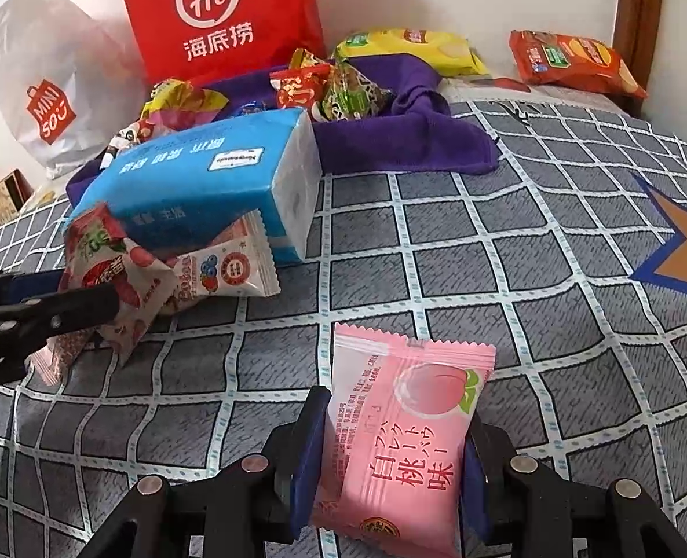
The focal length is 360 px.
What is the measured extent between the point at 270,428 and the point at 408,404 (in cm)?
6.2

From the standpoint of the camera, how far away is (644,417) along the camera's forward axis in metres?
0.093

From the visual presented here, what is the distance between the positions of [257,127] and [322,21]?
1.204ft

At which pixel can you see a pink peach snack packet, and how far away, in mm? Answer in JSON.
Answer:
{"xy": [405, 443], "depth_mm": 86}

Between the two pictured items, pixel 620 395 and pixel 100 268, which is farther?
pixel 100 268

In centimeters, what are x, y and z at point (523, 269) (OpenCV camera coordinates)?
(8.8, -0.6, 16.0)

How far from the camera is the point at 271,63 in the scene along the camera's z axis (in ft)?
1.192

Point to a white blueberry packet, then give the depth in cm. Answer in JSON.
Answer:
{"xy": [225, 271], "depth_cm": 15.6}

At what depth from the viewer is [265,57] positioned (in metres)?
0.357

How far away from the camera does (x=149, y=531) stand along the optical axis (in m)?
0.050

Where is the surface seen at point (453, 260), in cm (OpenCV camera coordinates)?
(5.4, -0.9, 17.2)

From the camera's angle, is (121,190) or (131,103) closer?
(121,190)

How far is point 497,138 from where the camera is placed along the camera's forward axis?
237 millimetres

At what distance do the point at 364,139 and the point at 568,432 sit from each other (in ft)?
0.653

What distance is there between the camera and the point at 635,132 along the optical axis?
251 mm

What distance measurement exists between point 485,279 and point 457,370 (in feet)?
0.246

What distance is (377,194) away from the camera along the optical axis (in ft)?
0.715

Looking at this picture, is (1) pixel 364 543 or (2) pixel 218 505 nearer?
(2) pixel 218 505

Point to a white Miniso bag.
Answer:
(53, 84)

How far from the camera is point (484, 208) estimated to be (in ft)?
0.642
